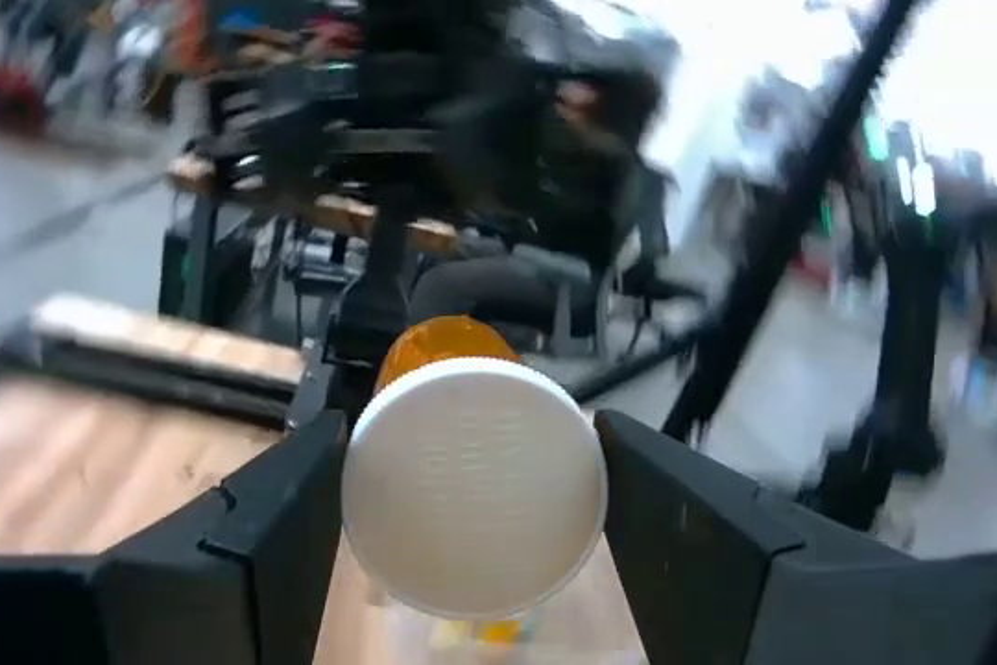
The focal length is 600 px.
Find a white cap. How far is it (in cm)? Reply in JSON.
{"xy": [473, 468], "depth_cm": 10.1}
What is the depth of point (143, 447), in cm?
57.0
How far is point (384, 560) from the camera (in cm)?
10.3
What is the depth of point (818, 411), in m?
3.28
